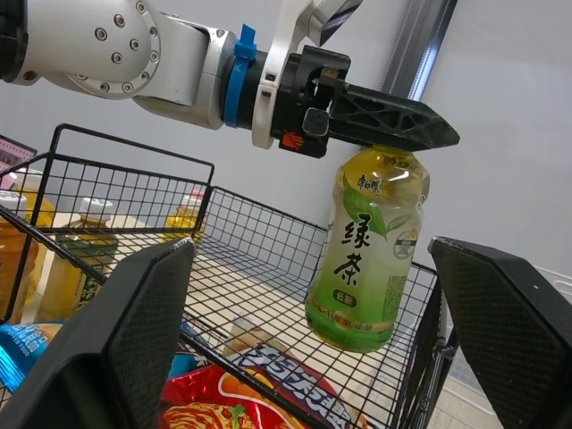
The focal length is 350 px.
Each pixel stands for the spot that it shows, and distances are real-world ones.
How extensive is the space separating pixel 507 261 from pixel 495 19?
31.45 inches

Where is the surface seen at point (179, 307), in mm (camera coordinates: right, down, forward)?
(-29, 23, 91)

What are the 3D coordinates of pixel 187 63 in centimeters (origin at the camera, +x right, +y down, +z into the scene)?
(-6.0, -9.1, 20.6)

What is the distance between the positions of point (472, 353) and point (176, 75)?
0.201 meters

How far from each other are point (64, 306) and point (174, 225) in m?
0.205

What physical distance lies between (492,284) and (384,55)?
801 millimetres

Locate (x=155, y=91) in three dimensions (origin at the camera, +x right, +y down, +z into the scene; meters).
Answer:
(-0.078, -0.074, 0.204)

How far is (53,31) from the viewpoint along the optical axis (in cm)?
16.8

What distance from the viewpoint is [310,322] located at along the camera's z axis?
9.10 inches

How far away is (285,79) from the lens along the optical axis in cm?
20.2

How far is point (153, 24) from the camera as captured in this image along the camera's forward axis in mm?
188

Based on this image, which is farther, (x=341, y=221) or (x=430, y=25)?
(x=430, y=25)

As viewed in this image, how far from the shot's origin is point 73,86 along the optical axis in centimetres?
19.1

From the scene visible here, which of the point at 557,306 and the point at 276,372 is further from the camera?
the point at 276,372

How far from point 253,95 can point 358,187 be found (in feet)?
0.279

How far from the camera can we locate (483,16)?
683 millimetres

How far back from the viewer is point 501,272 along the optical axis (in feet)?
0.238

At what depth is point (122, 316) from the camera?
2.42 inches

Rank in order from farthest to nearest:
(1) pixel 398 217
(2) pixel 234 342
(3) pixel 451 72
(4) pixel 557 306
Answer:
(3) pixel 451 72
(2) pixel 234 342
(1) pixel 398 217
(4) pixel 557 306

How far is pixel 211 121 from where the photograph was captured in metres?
0.225

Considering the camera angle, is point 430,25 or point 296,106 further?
point 430,25

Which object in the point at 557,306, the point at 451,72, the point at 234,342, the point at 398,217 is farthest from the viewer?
the point at 451,72

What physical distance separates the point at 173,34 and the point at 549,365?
0.218m
